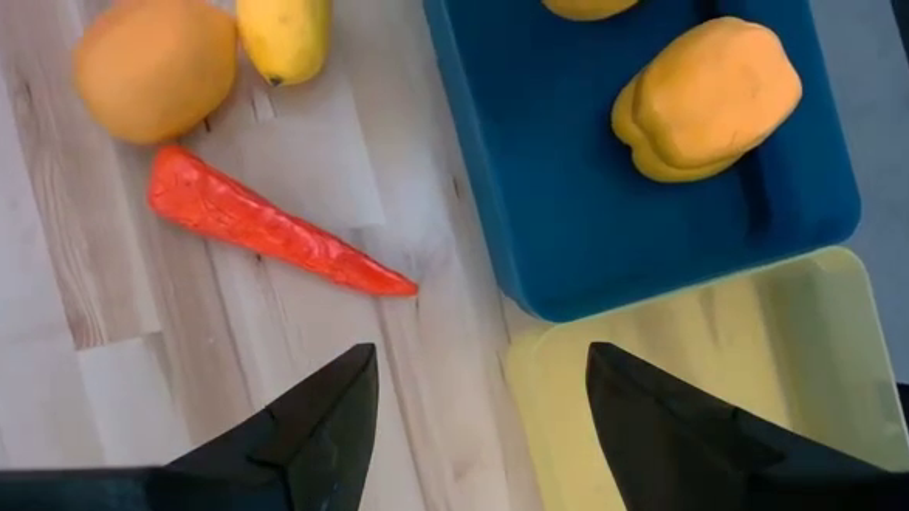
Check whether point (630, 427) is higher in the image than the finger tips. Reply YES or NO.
NO
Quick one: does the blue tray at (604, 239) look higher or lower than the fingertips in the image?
higher
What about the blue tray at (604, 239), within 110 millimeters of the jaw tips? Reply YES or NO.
NO
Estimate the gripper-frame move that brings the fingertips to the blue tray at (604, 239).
right: 90 millimeters, then down: 25 millimeters, then forward: 199 millimeters
